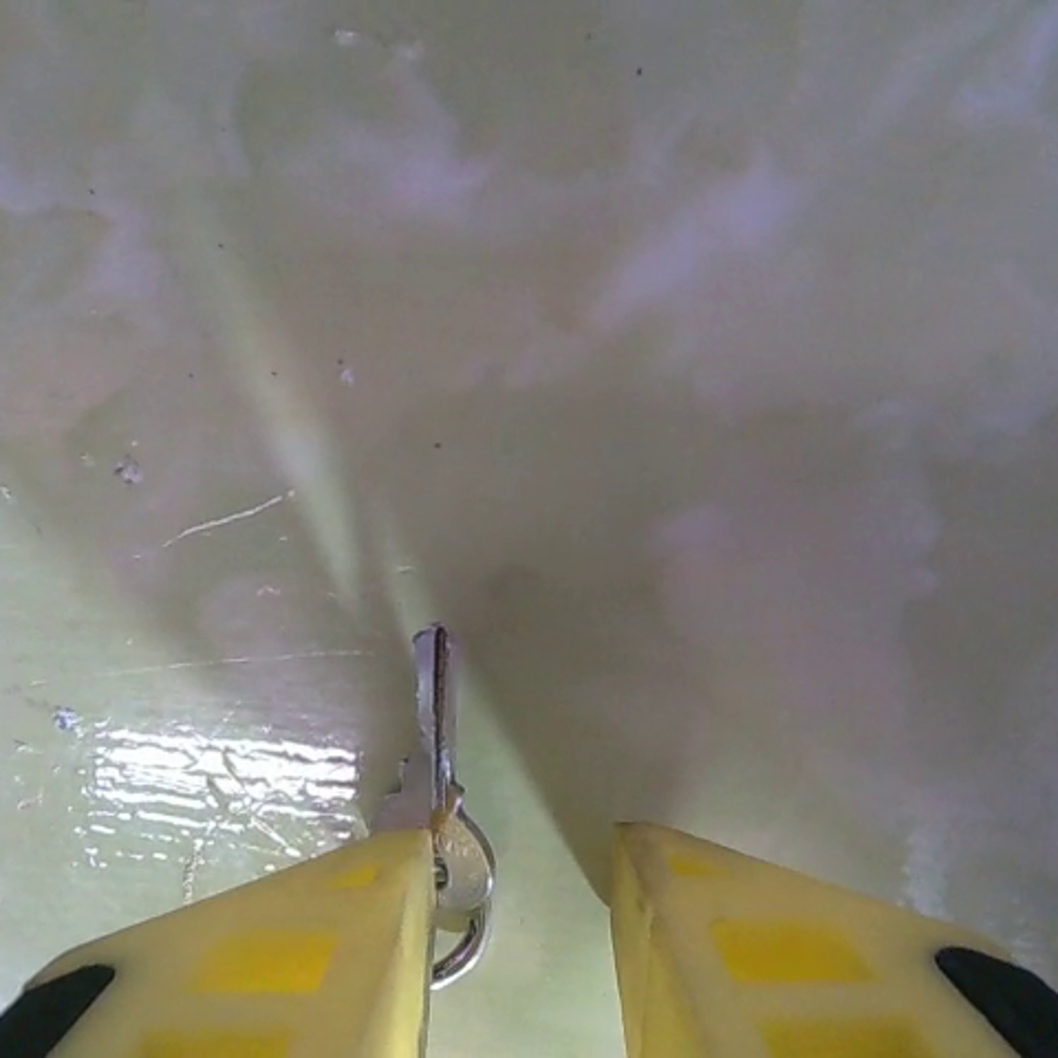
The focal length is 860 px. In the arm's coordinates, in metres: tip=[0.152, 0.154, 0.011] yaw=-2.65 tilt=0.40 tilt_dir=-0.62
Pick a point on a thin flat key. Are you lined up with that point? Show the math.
Thin flat key: at (435, 719)
Going straight down, the gripper lands at: (526, 857)
Gap right in the image ≈ -0.010 m
Gap up in the image ≈ 0.015 m
Image right, in the arm's axes = (cos(yaw), sin(yaw)) = (cos(-2.65), sin(-2.65)) = (-0.882, -0.472)
Image up, in the arm's axes = (-sin(yaw), cos(yaw)) = (0.472, -0.882)
Move = gap right · image right + gap up · image up = -0.010 · (-0.882, -0.472) + 0.015 · (0.472, -0.882) = (0.016, -0.009) m
Goal = tip + move = (0.152, 0.154) + (0.016, -0.009) = (0.168, 0.145) m
Length of the move = √(0.016² + (-0.009)²) = 0.018 m
Lined up (within 0.02 m)? 0.018 < 0.02, so yes
